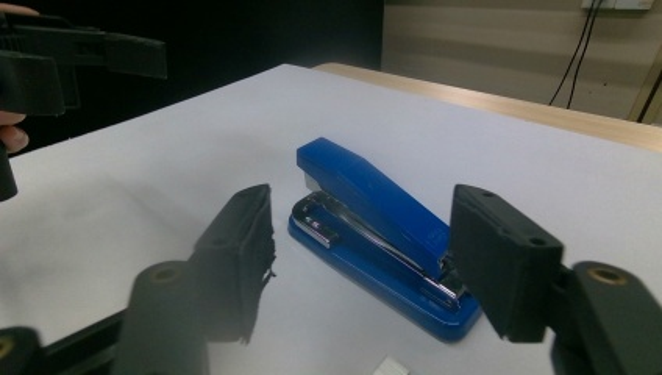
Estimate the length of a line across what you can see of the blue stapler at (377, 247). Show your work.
True size ≈ 5.7 cm
Endpoints: (354, 279), (413, 199)
Size in pixels = √((413 - 354)² + (279 - 199)²) = 99 px
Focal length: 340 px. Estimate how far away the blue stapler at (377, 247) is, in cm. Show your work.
Depth = focal length · true size / size in pixels = 340 · 5.7 / 99 = 19.6 cm
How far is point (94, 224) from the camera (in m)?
0.27
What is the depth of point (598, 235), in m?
0.21
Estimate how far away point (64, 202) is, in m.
0.30
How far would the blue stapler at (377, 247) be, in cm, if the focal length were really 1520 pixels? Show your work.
Depth = focal length · true size / size in pixels = 1520 · 5.7 / 99 = 87.5 cm
